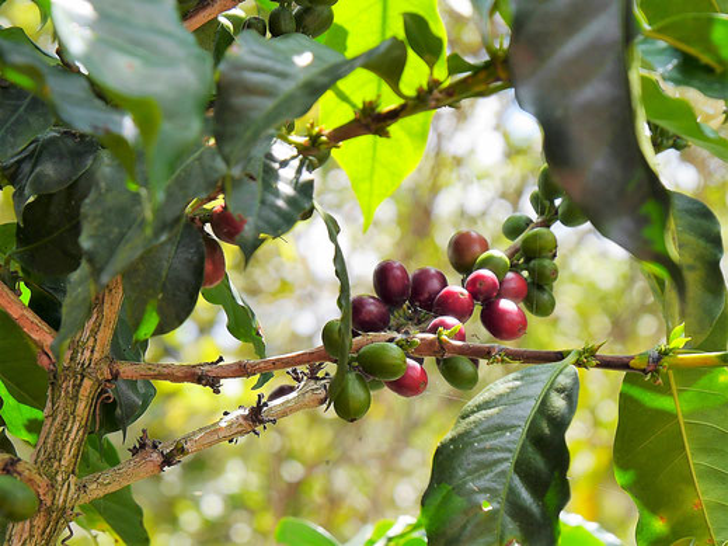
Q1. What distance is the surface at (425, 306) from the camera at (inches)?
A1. It's about 18.5 inches away.

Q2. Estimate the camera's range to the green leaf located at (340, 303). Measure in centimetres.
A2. Depth: 36.7 centimetres.

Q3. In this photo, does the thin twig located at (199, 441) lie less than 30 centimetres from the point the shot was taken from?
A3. no

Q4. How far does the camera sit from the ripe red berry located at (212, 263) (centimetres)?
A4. 41.4 centimetres, roughly.

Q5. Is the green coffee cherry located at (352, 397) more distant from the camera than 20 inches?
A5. no

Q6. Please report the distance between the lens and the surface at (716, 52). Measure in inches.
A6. The depth is 13.1 inches.

